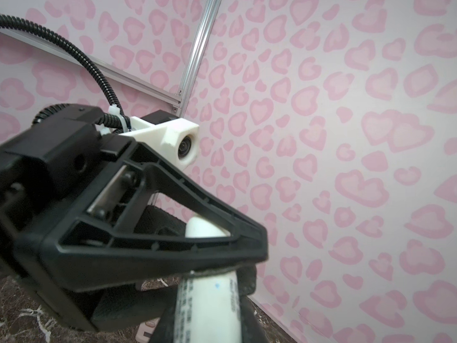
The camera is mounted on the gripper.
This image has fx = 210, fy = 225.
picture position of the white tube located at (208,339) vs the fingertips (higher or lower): lower
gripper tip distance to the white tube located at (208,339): 2.7 centimetres
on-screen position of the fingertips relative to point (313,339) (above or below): above
